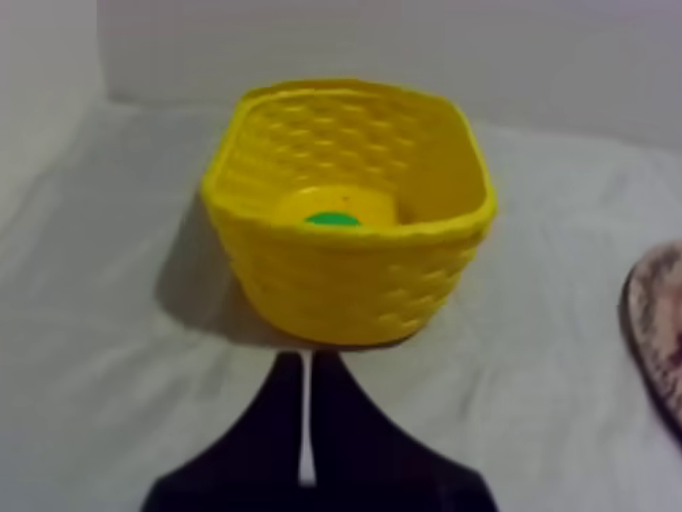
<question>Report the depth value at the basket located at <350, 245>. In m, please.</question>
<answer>Roughly 0.29 meters</answer>
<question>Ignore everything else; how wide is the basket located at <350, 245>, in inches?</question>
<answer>Roughly 7 inches</answer>
